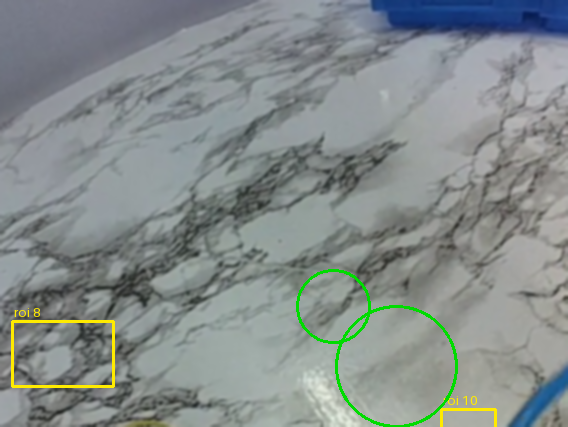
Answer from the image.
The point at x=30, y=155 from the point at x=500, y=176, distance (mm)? 387 millimetres.
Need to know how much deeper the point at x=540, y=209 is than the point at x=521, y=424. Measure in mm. 79 millimetres.
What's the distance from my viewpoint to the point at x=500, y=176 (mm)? 287 millimetres.
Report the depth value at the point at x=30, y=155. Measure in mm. 414 millimetres.
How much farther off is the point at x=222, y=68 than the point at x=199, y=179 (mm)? 107 millimetres.
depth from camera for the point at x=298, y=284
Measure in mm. 260 millimetres.
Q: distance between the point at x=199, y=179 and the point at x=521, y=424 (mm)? 248 millimetres.
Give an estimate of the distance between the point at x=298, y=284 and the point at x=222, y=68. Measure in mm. 258 millimetres.
